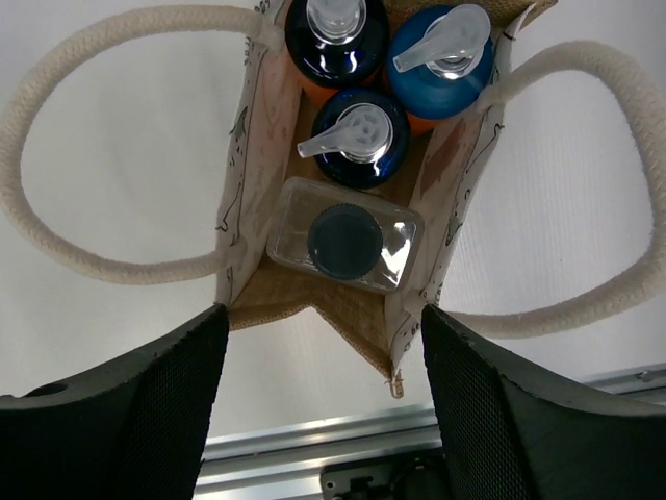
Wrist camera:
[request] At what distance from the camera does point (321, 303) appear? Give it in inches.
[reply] 9.1 in
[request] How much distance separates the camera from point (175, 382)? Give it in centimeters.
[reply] 9.8 cm
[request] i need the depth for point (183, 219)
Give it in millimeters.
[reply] 368 mm
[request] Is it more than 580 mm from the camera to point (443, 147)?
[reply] No
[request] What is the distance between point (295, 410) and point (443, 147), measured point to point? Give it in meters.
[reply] 0.281 m
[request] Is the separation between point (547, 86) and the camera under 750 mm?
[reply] Yes
